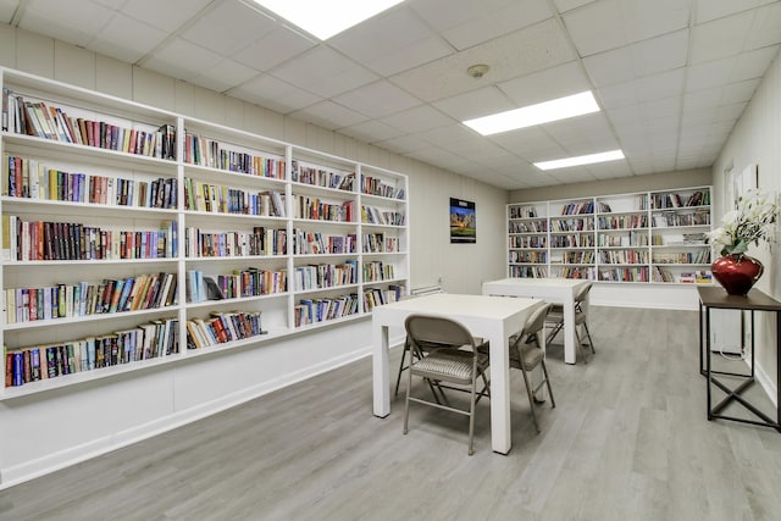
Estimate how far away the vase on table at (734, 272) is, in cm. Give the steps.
Endpoints: (710, 268), (764, 268)
Physical size ≈ 38.0 cm
Size in pixels = 764 − 710 = 54 px
Focal length ≈ 380 px
Depth = focal length × physical size ÷ size in pixels = 380 × 38.0 ÷ 54 = 267.4 cm
